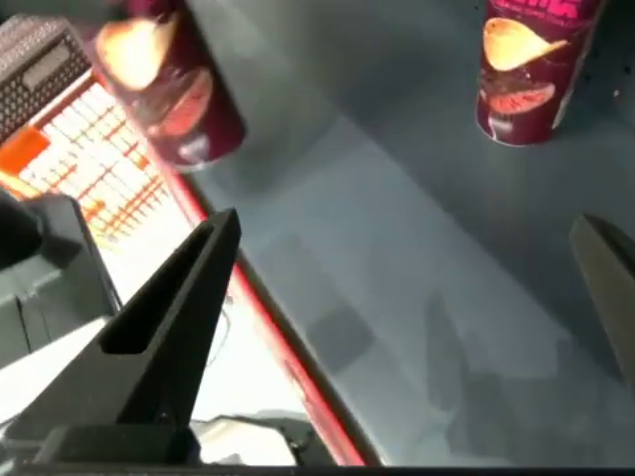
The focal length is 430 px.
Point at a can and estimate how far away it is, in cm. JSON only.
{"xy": [536, 31], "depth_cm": 24.9}
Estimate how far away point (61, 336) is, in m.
0.44
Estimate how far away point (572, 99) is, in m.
0.35
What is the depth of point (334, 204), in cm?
33.2
